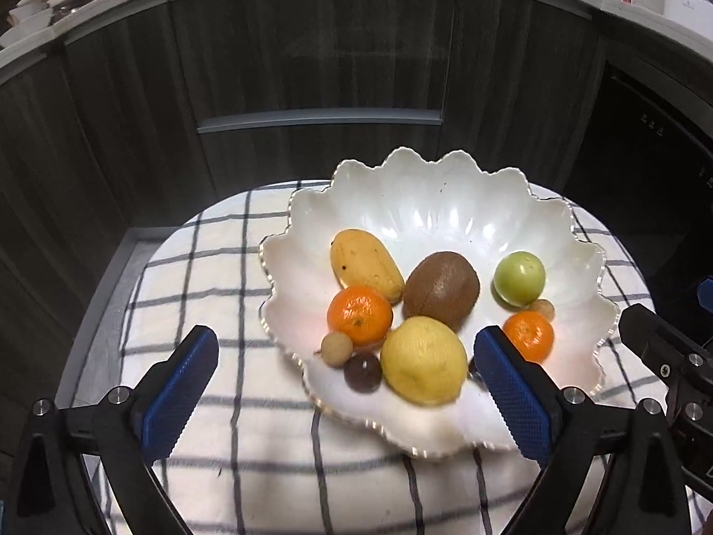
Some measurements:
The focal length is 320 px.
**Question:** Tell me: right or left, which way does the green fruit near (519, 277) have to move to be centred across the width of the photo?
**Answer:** left

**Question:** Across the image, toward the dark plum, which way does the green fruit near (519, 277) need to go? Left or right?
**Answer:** left

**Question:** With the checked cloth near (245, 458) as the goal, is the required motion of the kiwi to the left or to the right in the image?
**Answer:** left

